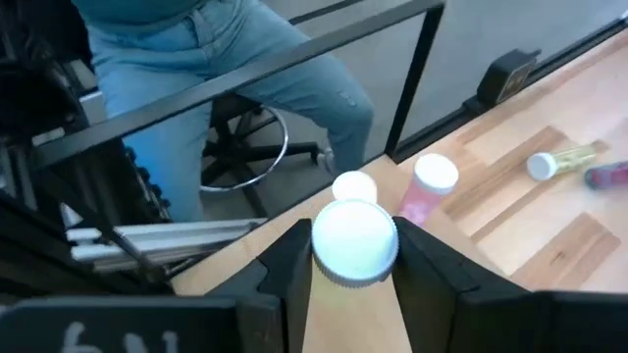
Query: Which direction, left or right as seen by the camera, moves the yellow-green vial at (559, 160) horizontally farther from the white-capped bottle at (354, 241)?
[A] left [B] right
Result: B
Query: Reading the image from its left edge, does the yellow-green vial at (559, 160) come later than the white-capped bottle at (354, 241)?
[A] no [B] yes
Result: B
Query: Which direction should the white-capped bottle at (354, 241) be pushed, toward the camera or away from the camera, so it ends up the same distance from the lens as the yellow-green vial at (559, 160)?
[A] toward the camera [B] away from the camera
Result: B
